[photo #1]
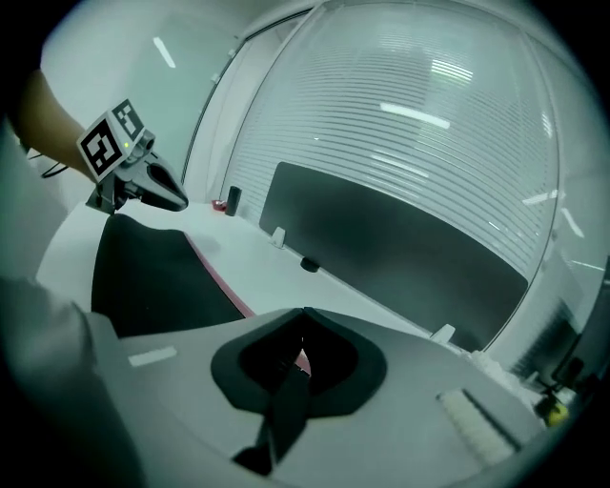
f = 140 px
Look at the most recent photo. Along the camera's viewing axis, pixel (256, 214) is 54.7 cm out.
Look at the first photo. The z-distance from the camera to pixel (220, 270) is 25.2 cm.
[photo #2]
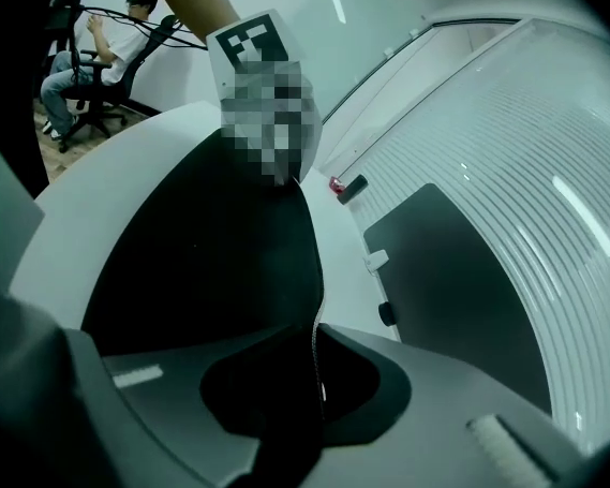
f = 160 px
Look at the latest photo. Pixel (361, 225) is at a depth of 51.2 cm.
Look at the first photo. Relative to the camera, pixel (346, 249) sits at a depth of 34.6 cm.
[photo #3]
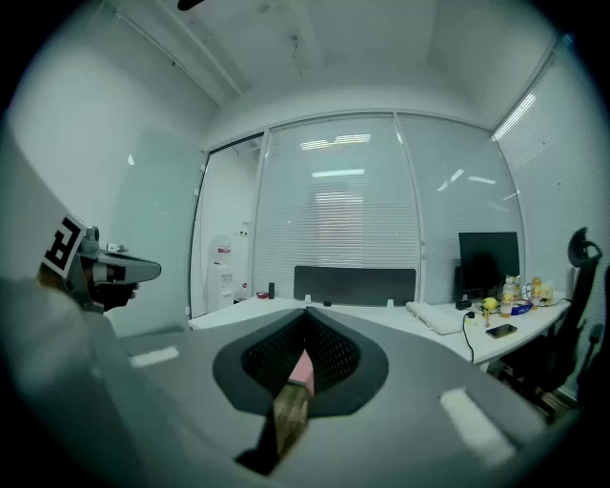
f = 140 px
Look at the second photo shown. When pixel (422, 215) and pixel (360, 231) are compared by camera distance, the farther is pixel (360, 231).
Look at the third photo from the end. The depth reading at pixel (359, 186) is 31.9 cm.
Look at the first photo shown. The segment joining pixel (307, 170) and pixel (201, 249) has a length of 33.6 cm.
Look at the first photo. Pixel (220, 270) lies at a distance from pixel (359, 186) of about 35.0 cm.
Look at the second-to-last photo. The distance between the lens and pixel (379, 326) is 28.3 cm.
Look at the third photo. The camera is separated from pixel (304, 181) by 108.7 cm.
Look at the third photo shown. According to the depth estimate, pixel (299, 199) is 107.9 cm from the camera.
